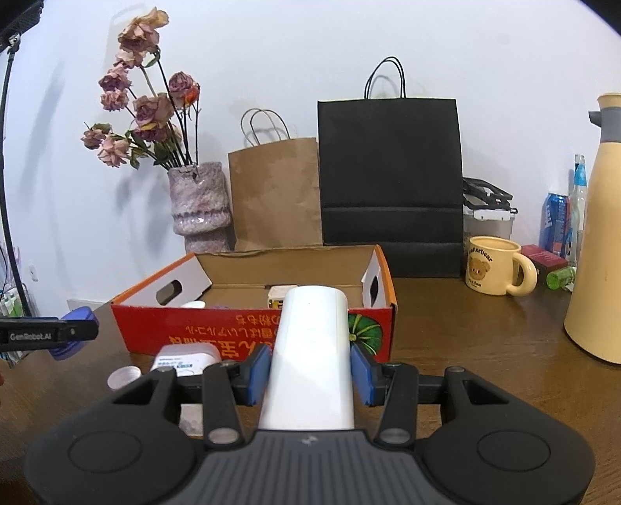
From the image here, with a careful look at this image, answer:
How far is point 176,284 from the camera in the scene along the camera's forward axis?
17.14 inches

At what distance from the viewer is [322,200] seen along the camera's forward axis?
52.1 centimetres

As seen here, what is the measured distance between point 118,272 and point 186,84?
0.70 meters

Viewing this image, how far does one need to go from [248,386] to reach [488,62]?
2.406ft

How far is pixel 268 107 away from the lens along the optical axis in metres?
0.60

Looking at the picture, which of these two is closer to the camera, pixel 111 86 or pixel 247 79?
pixel 111 86

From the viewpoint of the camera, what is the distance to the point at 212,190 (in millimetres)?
586

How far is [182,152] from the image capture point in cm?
57.5

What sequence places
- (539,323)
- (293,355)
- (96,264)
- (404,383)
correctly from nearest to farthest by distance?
(404,383), (293,355), (539,323), (96,264)

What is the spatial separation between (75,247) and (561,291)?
1.47 metres

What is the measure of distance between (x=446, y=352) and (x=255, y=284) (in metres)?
0.34

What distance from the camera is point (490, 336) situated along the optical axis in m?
0.29

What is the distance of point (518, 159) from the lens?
505 mm

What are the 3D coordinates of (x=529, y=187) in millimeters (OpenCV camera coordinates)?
(496, -162, 514)

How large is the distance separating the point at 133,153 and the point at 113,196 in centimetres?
33.9

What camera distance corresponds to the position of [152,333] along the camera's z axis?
295 mm

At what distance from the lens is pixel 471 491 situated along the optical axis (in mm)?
32

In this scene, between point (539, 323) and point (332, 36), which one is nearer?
point (539, 323)

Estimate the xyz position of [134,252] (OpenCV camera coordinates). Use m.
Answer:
(-0.555, -0.013, 0.801)

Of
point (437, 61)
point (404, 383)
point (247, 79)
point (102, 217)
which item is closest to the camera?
point (404, 383)

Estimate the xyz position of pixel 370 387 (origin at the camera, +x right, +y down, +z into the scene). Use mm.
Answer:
(20, 45, 89)

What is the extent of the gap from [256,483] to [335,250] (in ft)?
1.44

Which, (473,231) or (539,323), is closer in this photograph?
(539,323)
